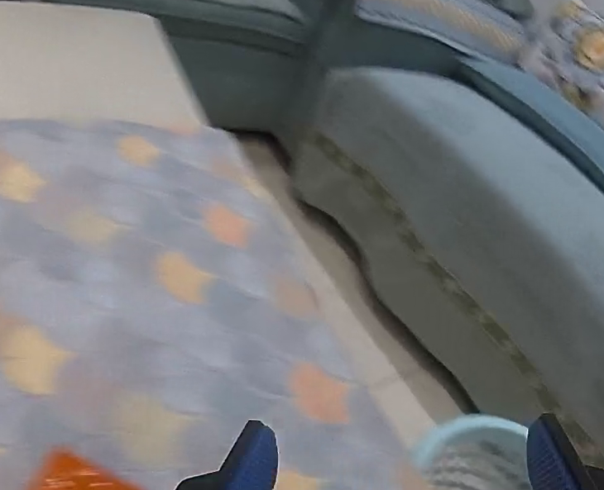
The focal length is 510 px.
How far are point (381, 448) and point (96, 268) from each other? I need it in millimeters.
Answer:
About 257 millimeters.
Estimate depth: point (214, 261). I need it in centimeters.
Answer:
That's 43.7 centimeters.
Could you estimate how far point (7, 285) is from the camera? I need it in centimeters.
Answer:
33.3 centimeters or so.
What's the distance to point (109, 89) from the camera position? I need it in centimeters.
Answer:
Point (109, 89) sits about 63.9 centimeters away.
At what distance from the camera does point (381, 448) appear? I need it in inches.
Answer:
Roughly 13.4 inches.
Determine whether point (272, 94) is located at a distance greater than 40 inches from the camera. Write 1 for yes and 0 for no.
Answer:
1
